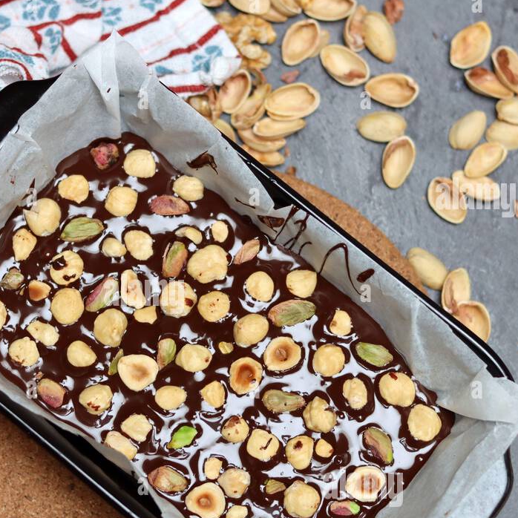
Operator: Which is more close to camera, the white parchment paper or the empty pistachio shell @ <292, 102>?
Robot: The white parchment paper.
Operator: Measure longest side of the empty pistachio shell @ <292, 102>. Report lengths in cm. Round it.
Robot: 2 centimeters.
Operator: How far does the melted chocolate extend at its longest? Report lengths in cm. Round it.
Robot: 17 centimeters.
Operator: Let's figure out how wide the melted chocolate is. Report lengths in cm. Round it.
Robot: 11 centimeters.
